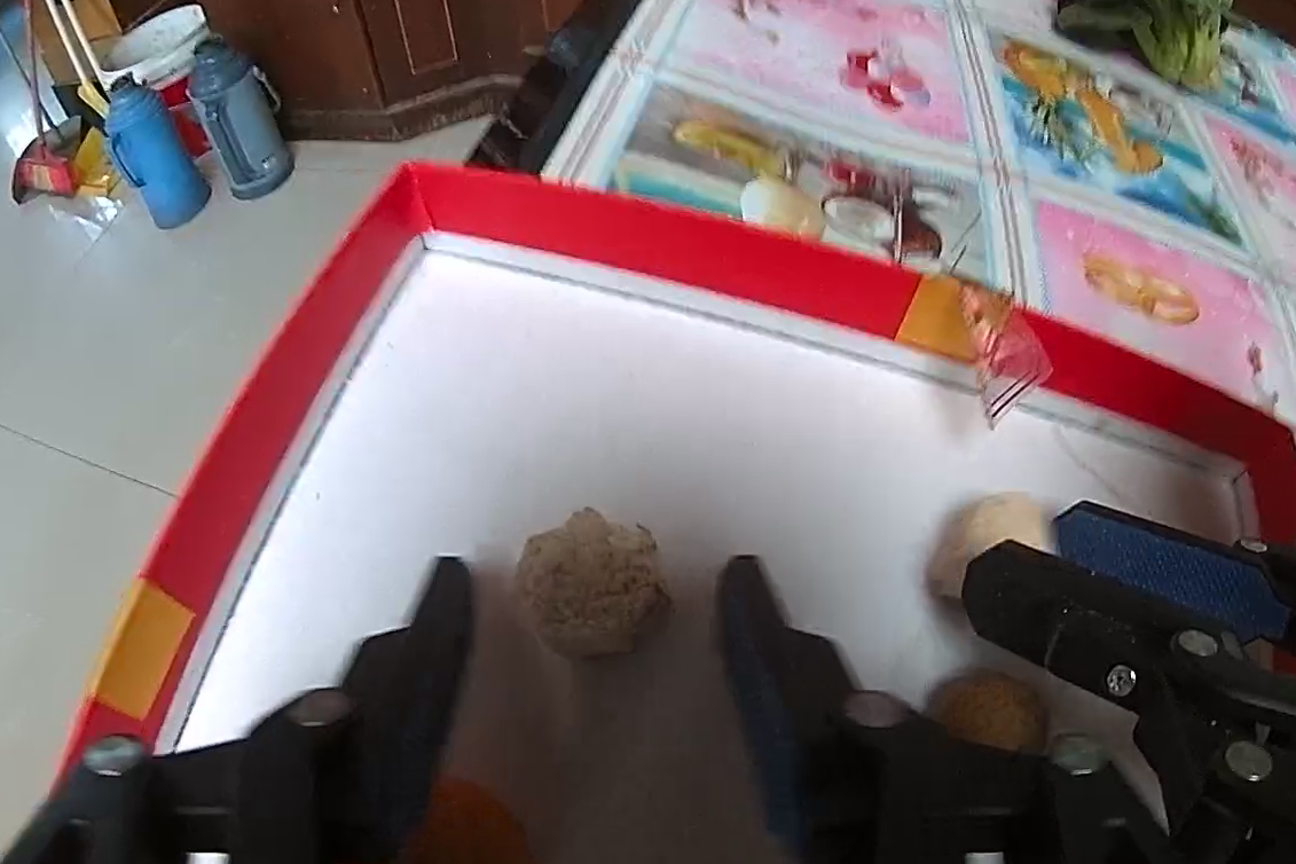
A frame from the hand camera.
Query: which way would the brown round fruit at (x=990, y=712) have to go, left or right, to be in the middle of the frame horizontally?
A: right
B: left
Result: B
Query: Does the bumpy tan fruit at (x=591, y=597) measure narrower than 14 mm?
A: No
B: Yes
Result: A
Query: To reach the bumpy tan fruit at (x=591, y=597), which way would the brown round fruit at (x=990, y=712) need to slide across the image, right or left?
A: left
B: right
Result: A
